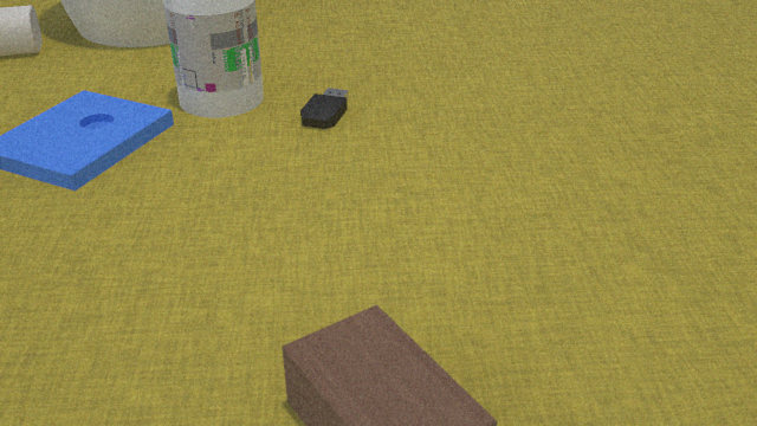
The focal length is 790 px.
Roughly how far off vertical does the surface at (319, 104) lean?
90 degrees
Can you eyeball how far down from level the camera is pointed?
33 degrees
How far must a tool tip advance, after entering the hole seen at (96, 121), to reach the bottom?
0.004 metres
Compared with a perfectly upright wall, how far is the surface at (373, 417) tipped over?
90 degrees
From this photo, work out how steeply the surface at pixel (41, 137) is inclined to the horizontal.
0 degrees
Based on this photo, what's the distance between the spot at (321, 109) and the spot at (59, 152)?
0.129 metres
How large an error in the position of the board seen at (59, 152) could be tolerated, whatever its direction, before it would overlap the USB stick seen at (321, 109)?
0.067 metres
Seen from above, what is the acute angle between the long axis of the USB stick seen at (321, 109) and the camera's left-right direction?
73 degrees
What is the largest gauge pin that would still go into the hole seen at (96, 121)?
0.017 metres
